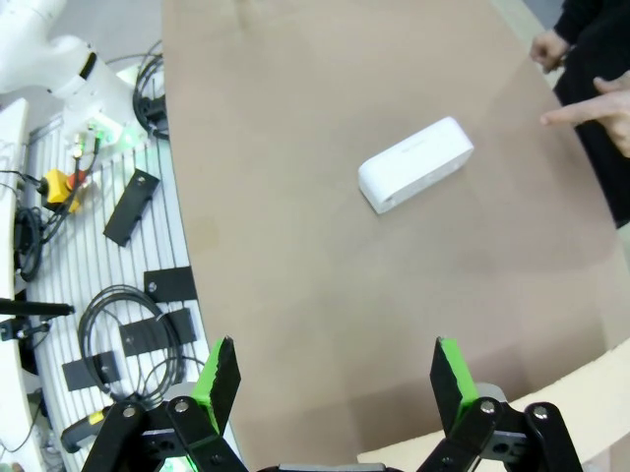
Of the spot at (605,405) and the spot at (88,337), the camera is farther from the spot at (88,337).
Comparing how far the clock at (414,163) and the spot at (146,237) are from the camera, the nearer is the clock at (414,163).
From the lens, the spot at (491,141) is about forty-four centimetres away.
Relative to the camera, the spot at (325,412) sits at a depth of forty centimetres.
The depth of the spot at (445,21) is forty-nine centimetres.
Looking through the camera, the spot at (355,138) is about forty-six centimetres away.
